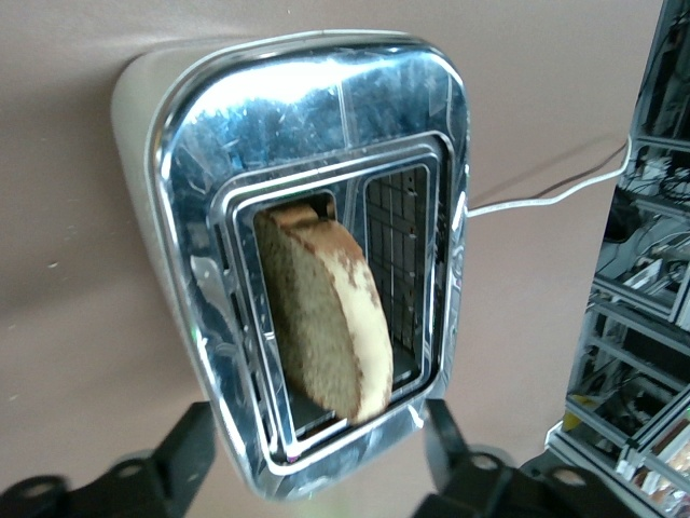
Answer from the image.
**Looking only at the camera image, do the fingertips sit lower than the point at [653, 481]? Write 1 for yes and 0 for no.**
0.

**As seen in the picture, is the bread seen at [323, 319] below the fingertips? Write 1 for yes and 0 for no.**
0.

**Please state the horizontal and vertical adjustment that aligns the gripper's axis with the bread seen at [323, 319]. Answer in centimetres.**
To center the bread seen at [323, 319] on the tool axis, the gripper moves 0.1 cm to the right and 3.3 cm up.

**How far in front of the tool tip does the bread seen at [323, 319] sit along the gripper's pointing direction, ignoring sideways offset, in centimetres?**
The gripper's remaining advance to be level with the bread seen at [323, 319] is 1.5 cm.

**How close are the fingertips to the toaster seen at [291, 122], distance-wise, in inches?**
The gap between the jaw tips and the toaster seen at [291, 122] is about 4.4 in.

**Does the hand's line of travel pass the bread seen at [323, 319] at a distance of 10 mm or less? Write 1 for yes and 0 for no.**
0

